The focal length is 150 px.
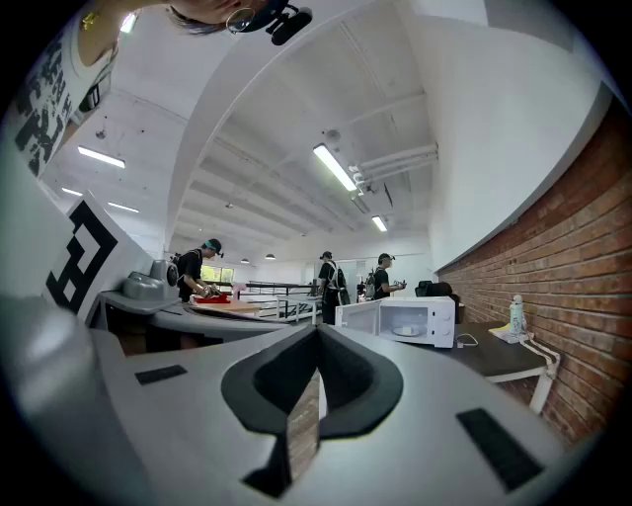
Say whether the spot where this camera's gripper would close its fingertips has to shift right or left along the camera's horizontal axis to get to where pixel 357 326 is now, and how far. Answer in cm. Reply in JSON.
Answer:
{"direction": "right", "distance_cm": 20.9}

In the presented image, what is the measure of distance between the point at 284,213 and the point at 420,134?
423.7 cm

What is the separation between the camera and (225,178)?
112.30 inches

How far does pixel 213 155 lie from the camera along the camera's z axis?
2327 mm

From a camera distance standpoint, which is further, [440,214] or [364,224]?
[364,224]

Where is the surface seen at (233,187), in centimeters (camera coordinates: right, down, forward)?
(-220.0, -164.6, 338.8)

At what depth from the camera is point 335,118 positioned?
1.67 meters

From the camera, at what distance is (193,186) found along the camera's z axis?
301.3 centimetres

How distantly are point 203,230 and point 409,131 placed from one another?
7173 mm

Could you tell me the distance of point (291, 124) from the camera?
1817 mm

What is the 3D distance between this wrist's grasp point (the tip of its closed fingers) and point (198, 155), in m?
1.82

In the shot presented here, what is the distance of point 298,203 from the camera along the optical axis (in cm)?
435.9

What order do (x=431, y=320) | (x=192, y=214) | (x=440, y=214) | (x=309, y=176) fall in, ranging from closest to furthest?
(x=431, y=320) < (x=440, y=214) < (x=309, y=176) < (x=192, y=214)

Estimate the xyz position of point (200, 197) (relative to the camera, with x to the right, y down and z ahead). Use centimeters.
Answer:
(-340.2, -155.2, 352.2)

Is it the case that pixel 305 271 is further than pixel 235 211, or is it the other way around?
pixel 305 271

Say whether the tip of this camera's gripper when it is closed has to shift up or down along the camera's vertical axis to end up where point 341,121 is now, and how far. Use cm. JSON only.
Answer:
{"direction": "up", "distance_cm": 189.1}

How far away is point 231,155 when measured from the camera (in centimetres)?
238.9

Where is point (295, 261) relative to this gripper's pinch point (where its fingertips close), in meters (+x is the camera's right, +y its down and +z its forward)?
(-0.846, 0.349, 5.440)

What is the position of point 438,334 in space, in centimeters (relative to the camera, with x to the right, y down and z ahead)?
(61.4, 42.8, 57.6)

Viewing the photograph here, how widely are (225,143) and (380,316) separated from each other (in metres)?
3.26

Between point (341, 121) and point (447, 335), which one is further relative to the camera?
point (341, 121)

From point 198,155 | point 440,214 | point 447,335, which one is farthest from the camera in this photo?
point 440,214

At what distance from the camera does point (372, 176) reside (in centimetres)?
219.0

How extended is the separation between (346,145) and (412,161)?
3.440 feet

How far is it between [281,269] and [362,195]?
12.983 feet

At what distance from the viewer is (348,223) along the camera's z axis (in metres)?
5.11

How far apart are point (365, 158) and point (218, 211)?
15.275 feet
